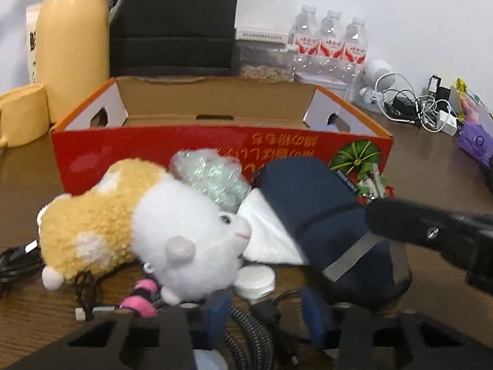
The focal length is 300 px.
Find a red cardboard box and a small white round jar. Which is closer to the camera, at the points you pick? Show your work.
Red cardboard box: at (215, 137), depth ≈ 23.8 cm
Small white round jar: at (255, 280), depth ≈ 18.3 cm
Comparison: 18.3 < 23.8
Closer: small white round jar
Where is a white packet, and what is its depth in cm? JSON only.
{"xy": [269, 232], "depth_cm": 20.8}
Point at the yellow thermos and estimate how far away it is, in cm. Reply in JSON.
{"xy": [70, 32], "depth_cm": 31.7}
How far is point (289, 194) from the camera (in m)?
0.217
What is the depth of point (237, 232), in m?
0.164
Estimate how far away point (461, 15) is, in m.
0.567
